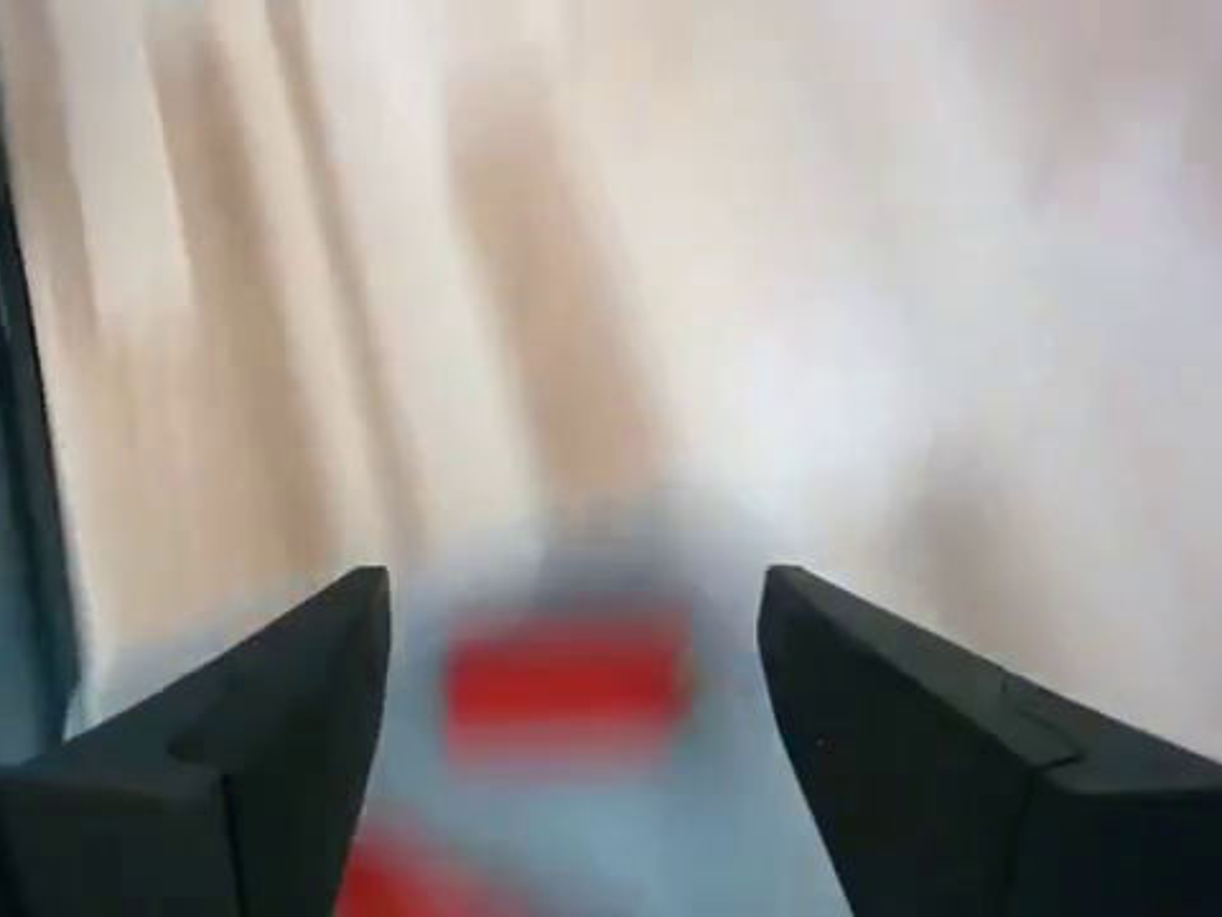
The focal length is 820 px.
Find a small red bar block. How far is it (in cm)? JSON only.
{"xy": [566, 689], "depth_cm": 21.8}
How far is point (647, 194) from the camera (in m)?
0.232
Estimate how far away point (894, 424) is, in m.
0.218
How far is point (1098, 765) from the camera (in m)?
0.058
